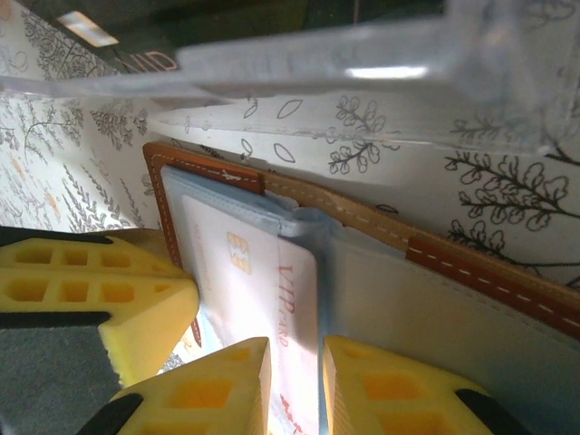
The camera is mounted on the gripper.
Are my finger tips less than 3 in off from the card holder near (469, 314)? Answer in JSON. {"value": true}
